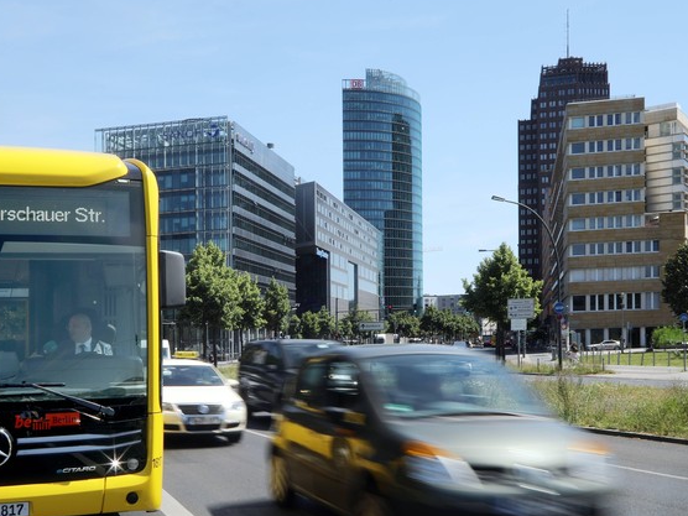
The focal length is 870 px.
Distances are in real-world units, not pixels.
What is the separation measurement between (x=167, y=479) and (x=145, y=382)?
433cm

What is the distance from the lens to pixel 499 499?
5.77m

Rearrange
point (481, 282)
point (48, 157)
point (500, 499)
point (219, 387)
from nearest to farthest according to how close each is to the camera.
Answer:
point (500, 499) → point (48, 157) → point (219, 387) → point (481, 282)

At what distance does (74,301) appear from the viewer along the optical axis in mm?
6512

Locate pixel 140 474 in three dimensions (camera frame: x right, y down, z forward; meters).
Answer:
(-1.55, 1.65, 6.42)

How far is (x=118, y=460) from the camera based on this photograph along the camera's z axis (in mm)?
6346

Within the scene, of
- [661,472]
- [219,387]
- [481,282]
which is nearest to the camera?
[661,472]

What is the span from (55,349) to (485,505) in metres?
3.29

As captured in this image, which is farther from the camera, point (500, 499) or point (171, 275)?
point (171, 275)

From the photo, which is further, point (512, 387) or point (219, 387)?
point (219, 387)

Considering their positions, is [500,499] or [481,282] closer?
[500,499]

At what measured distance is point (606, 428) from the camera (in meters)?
16.8

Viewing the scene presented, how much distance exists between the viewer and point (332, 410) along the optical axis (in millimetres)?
7285

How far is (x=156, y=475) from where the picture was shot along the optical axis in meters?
6.50

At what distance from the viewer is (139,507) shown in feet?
21.1

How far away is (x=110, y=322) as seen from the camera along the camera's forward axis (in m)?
6.55

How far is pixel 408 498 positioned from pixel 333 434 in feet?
4.41

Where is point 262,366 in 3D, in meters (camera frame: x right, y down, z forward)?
(-1.80, 2.41, 19.02)

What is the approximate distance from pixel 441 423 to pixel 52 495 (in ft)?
9.44

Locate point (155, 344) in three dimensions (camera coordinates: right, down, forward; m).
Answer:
(-1.47, 0.67, 6.63)

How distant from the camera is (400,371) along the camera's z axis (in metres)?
7.03

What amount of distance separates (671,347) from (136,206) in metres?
76.4

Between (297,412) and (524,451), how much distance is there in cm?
270
